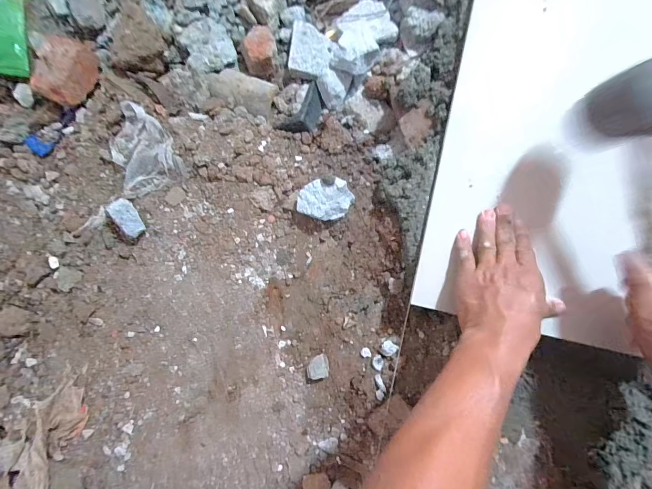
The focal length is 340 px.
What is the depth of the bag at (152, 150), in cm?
47.6
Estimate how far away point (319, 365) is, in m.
0.45
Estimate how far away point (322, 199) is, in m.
0.44
